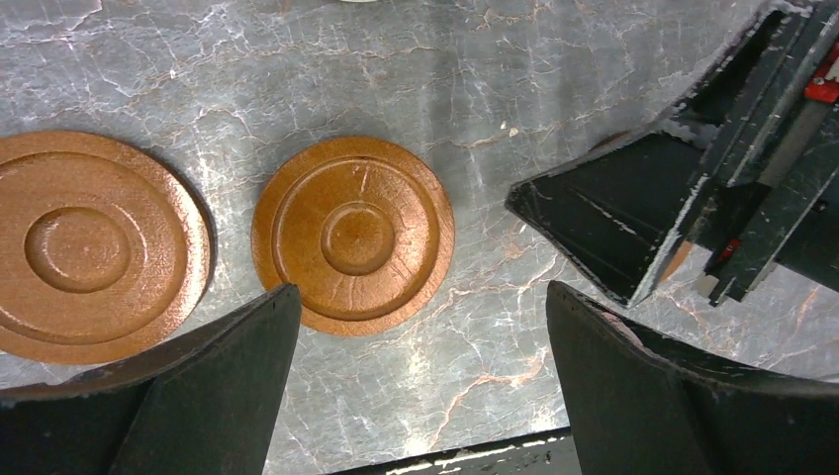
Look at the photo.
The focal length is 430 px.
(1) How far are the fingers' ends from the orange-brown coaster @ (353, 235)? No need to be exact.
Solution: 10 centimeters
